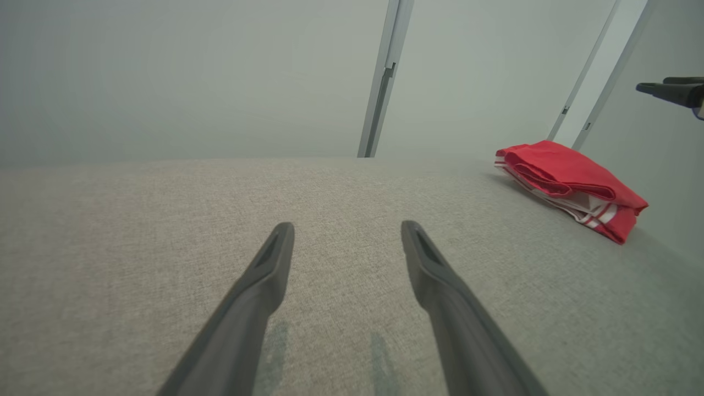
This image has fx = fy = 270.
What is the distance between the camera and the spot at pixel (541, 169)?
35.8 cm
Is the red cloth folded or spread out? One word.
Folded
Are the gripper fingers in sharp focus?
No, the gripper fingers in the foreground look blurry.
Let me know the depth of the spot at pixel (477, 118).
92.3 cm
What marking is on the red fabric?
White stripes
Does the garment seen at (571, 176) or the spot at pixel (570, 355) sit farther from the camera?
the garment seen at (571, 176)
